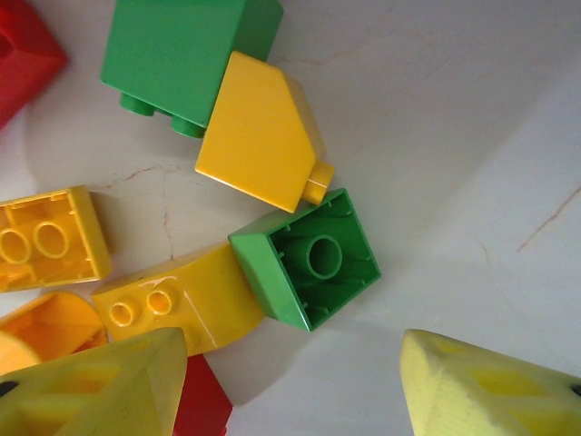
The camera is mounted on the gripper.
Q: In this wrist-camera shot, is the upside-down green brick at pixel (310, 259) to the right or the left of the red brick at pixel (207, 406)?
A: Right.
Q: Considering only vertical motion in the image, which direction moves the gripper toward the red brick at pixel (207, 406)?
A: Down.
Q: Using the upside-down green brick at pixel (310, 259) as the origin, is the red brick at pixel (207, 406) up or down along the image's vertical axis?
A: Down.
